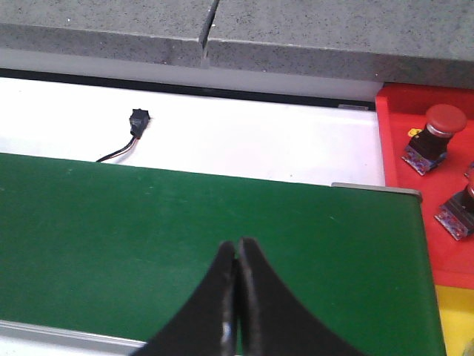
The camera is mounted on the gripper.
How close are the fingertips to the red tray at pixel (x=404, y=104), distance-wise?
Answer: 41.3 centimetres.
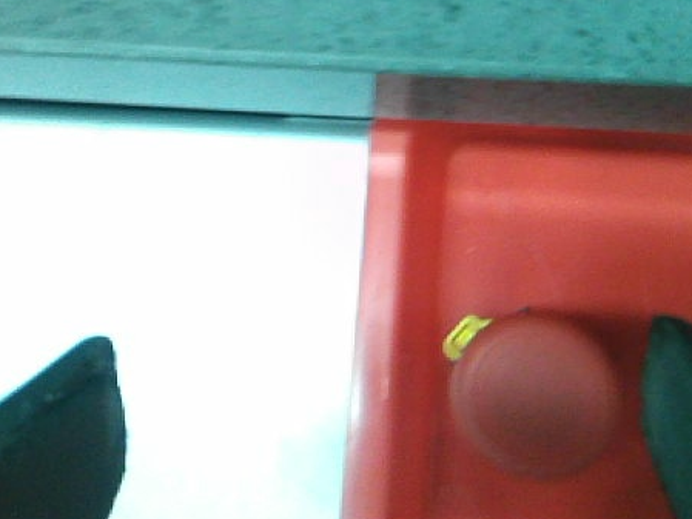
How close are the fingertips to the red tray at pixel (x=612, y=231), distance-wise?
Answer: 15.4 centimetres.
